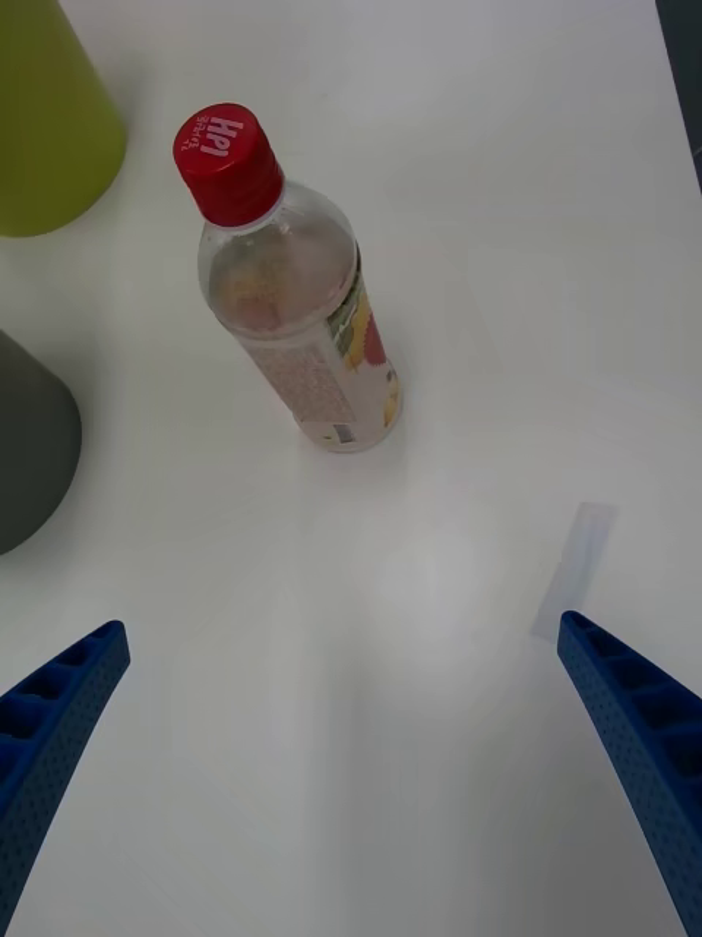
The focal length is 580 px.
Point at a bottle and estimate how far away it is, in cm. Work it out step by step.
Pixel: (288, 274)
Edge pixels: (208, 303), (358, 253)
Size in pixels = √((358 - 208)² + (303 - 253)²) = 158 px
Actual size ≈ 6.3 cm
Distance = focal length · actual size / size in pixels = 580 · 6.3 / 158 = 23.1 cm
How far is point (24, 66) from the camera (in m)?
0.38
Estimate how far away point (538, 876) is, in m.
0.28
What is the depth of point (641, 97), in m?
0.40
